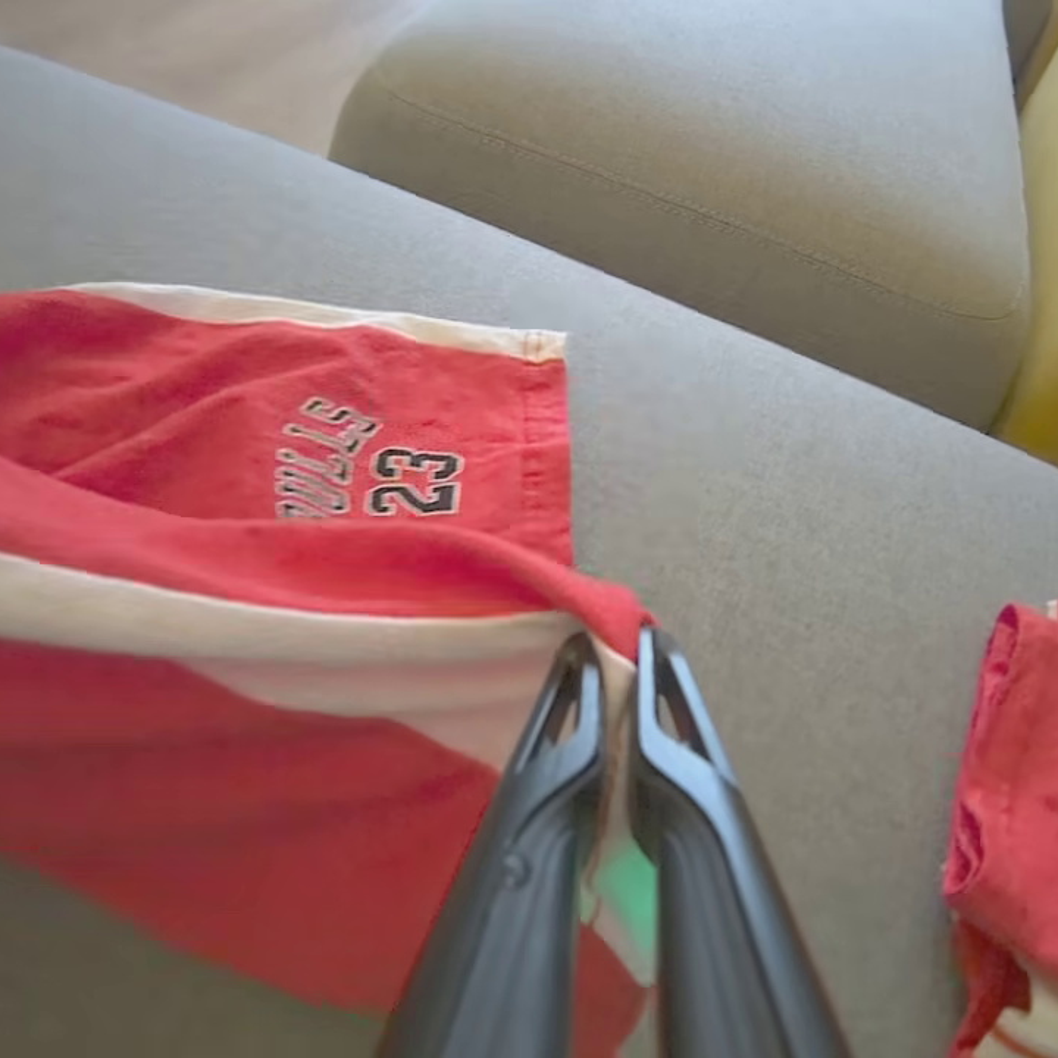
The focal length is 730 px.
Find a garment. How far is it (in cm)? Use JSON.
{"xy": [130, 597], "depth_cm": 11.6}
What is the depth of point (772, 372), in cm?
38.2
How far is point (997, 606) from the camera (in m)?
0.311
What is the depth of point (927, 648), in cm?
28.9
